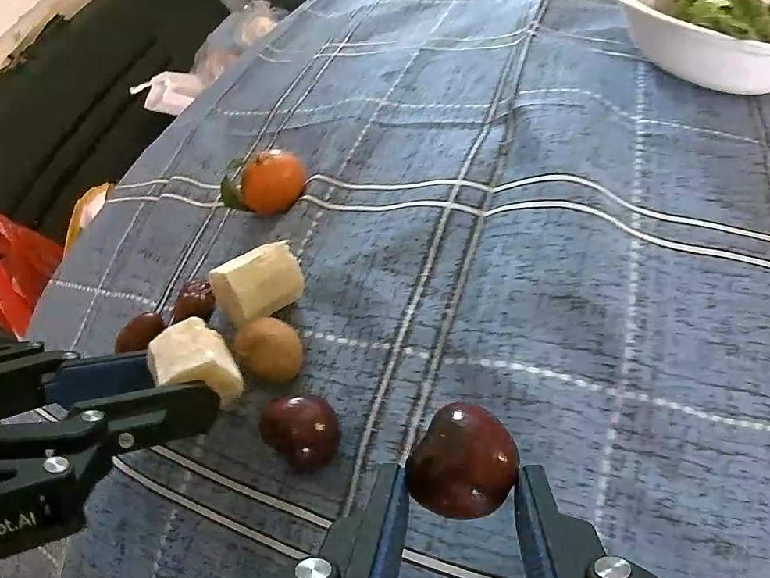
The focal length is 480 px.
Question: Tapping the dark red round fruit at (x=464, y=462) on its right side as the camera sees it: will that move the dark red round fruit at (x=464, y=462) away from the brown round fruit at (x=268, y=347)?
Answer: no

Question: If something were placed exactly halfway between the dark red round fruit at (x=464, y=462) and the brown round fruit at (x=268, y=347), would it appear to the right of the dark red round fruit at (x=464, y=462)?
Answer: no

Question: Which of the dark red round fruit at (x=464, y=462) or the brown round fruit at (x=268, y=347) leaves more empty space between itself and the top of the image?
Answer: the dark red round fruit

